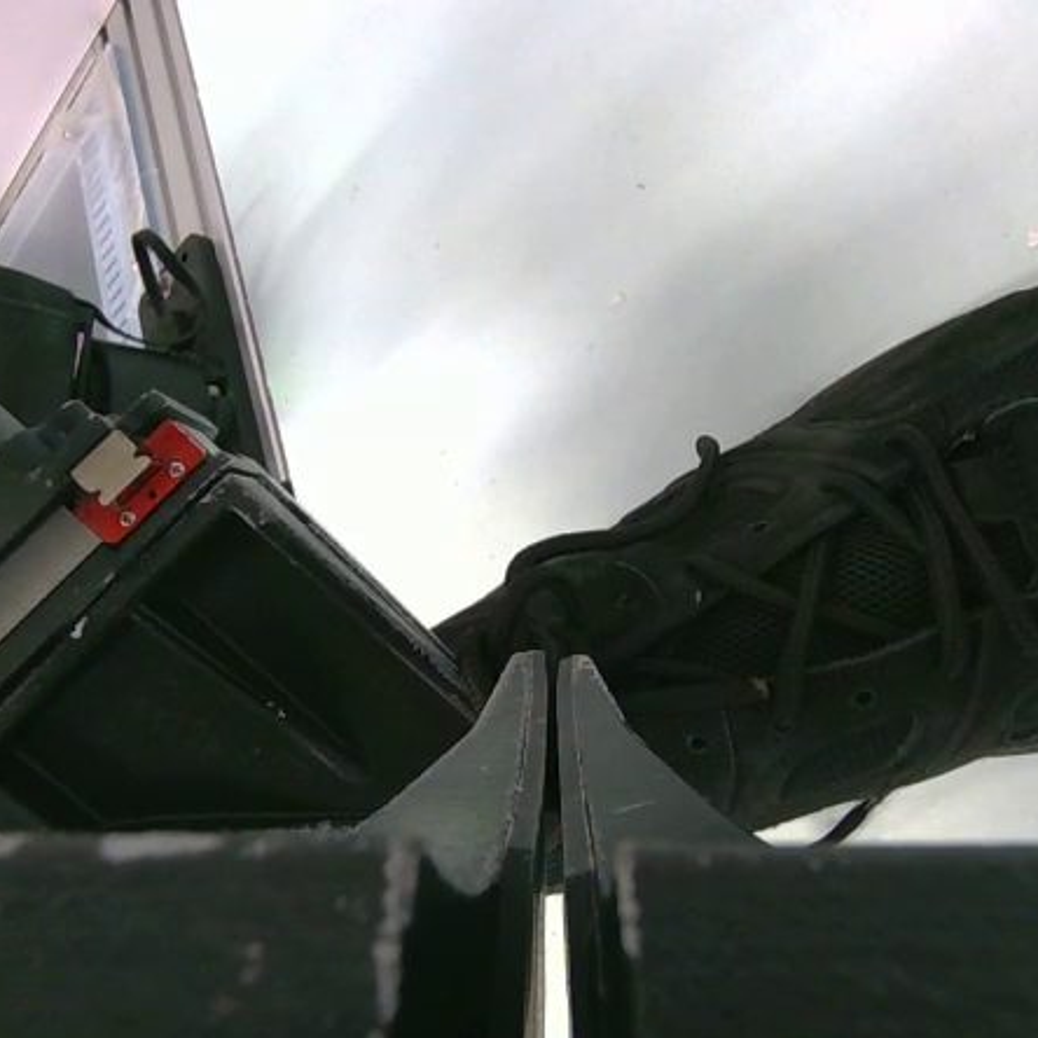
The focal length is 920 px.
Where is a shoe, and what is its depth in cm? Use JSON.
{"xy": [1015, 538], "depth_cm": 16.5}
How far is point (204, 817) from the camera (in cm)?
14.4
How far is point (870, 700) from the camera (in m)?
0.163
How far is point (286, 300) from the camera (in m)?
0.443
